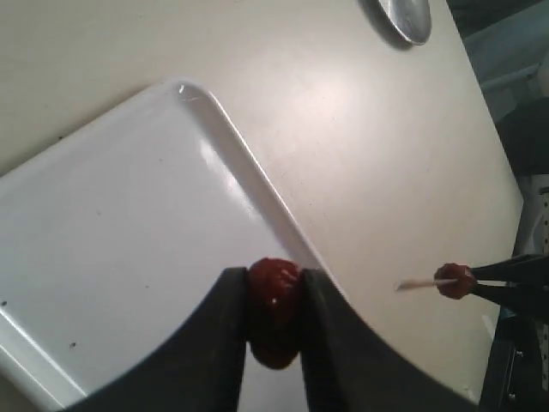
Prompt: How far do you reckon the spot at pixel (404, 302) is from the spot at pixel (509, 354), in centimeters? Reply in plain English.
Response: The spot at pixel (404, 302) and the spot at pixel (509, 354) sit about 23.4 centimeters from each other.

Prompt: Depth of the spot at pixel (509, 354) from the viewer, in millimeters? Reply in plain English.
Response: From the lens, the spot at pixel (509, 354) is about 566 millimeters away.

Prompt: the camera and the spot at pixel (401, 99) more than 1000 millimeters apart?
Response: Nope.

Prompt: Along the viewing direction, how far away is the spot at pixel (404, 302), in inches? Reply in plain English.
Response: The camera is separated from the spot at pixel (404, 302) by 17.6 inches.

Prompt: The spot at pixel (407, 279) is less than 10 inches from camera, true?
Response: Nope.

